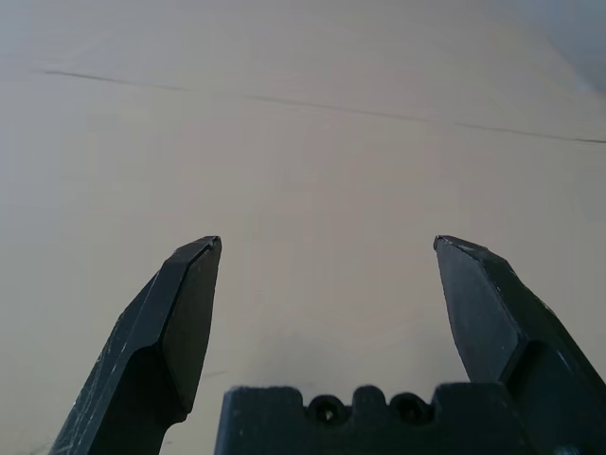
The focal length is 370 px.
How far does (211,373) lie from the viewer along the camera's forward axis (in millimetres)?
168

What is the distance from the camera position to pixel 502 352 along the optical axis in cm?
8.0

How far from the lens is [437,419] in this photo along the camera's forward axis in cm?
5.7

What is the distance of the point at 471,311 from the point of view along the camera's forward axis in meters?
0.096

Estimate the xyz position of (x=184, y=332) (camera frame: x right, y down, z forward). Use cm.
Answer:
(-2.8, 2.6, 9.1)

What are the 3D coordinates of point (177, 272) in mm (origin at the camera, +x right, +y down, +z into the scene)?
(-31, 12, 96)

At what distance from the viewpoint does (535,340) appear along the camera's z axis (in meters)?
0.073

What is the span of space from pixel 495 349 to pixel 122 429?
7.9 cm

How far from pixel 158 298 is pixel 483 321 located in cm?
7.8

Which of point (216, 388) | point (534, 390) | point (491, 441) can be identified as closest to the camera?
point (491, 441)

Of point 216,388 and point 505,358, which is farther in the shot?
point 216,388

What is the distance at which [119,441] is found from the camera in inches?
2.64

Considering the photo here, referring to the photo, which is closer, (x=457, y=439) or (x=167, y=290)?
(x=457, y=439)

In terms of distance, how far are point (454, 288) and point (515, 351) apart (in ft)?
0.106

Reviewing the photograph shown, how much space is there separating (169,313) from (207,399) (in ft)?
0.308

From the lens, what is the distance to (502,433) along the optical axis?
0.180 ft

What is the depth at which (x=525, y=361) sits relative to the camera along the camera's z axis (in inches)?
3.00

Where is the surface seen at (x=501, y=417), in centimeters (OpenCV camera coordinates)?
(3.2, 2.9, 5.7)

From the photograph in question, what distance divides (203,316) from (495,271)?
3.07 inches

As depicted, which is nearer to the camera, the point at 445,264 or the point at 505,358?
the point at 505,358

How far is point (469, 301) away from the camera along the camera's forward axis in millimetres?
98

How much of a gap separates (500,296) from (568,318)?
0.148 m

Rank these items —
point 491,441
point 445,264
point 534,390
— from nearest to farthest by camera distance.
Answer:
point 491,441 < point 534,390 < point 445,264
